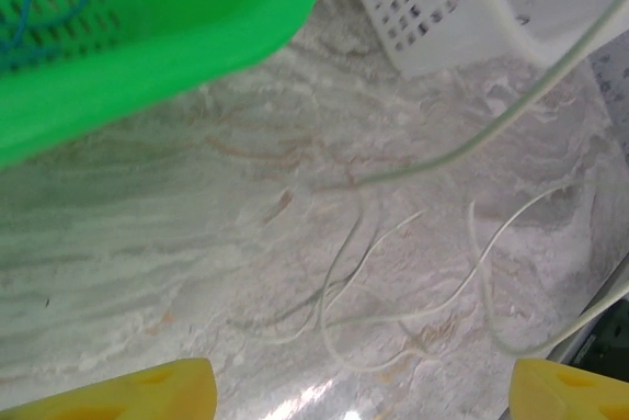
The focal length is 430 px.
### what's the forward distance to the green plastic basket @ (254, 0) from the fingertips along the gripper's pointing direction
7.9 centimeters

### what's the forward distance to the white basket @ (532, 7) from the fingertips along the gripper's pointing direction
37.0 centimeters

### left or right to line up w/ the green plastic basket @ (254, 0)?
left

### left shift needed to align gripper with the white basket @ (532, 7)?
no

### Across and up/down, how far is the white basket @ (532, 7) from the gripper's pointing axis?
15.6 centimeters right / 8.0 centimeters up

